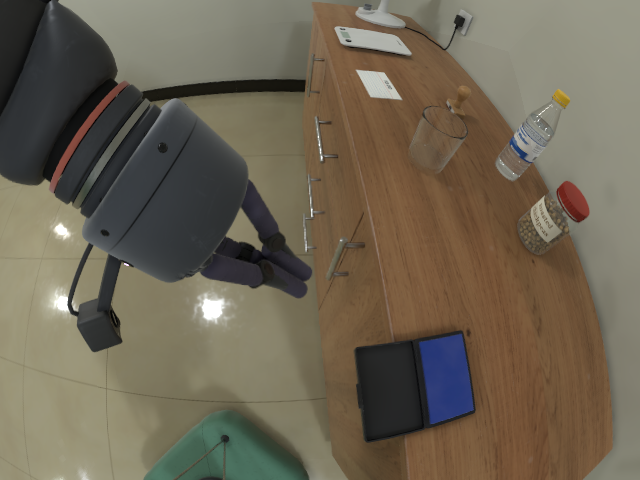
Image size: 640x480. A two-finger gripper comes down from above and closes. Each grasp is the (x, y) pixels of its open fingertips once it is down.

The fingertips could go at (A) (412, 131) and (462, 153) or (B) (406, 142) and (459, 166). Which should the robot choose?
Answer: A

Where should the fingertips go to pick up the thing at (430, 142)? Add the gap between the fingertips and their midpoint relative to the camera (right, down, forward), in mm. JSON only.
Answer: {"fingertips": [[415, 121], [462, 148]], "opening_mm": 90, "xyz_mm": [194, -172, 403]}

